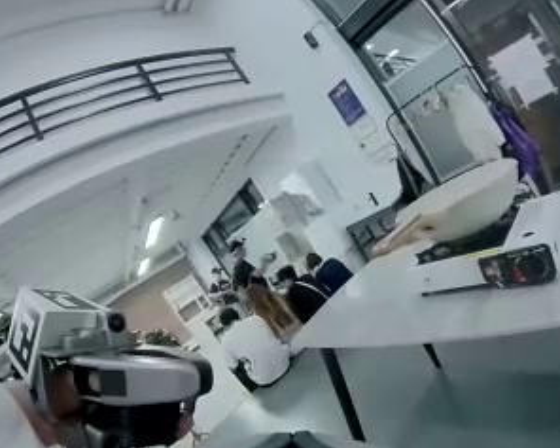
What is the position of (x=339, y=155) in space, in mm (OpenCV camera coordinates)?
(705, -831, 3461)

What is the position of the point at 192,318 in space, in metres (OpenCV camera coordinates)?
(-1.722, 1.769, 5.166)

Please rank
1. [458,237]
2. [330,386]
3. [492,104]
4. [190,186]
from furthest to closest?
[190,186], [492,104], [330,386], [458,237]

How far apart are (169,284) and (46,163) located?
139.79 inches

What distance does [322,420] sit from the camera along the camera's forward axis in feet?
4.582

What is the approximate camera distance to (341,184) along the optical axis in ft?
11.814

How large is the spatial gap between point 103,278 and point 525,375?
19.512 feet

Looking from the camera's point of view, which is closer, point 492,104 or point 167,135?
point 492,104

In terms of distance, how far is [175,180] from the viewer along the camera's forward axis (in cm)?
425.7

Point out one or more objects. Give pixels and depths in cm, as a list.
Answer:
- stove (489,263): 45.4 cm

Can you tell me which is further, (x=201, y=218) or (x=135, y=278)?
(x=201, y=218)

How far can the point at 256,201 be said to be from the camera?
17.248 ft

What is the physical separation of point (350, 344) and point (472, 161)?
2.904 meters

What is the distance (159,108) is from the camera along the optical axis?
282.5 cm

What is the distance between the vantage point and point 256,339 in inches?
88.19

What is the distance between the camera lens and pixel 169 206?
487.5cm

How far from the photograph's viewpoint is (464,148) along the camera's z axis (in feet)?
8.817

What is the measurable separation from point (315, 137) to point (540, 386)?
133.09 inches
